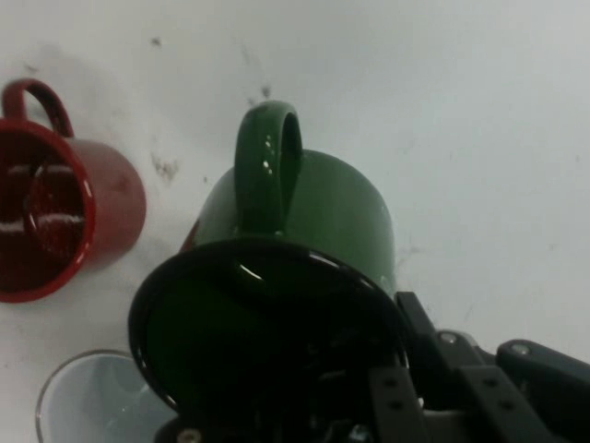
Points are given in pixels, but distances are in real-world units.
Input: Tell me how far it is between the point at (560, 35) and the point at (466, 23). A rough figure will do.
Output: ~6 cm
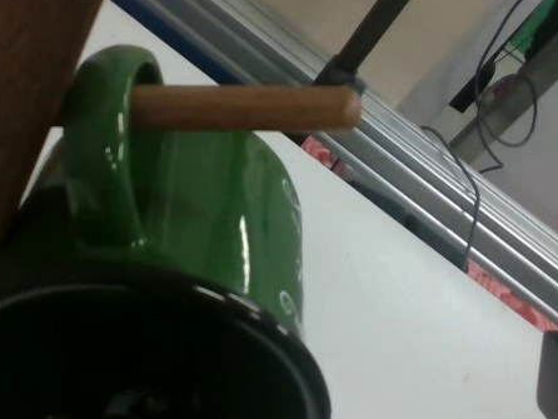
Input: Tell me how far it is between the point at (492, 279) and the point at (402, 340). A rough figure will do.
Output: ~36 cm
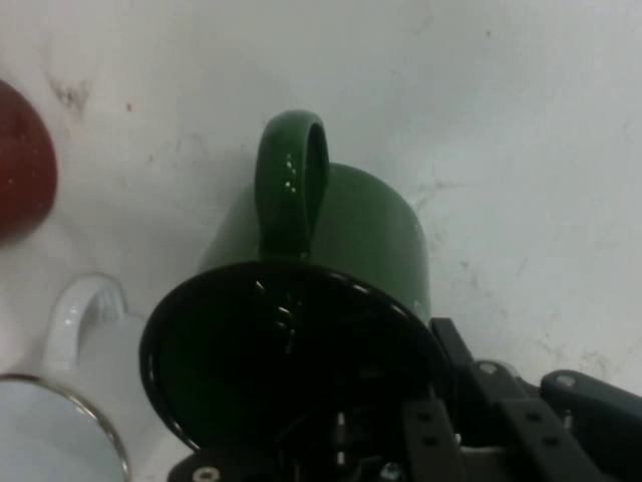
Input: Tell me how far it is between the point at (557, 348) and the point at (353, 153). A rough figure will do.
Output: ~14 cm
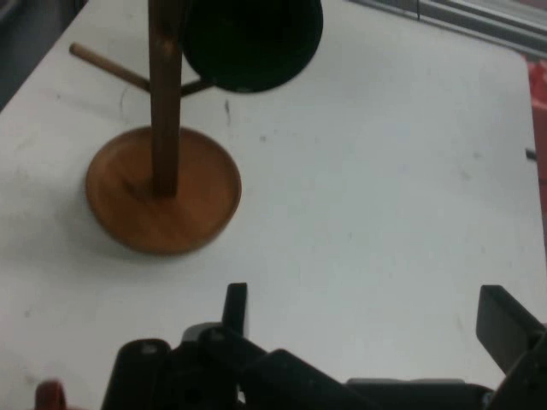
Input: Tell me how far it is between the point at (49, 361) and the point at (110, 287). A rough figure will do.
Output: ~8 cm
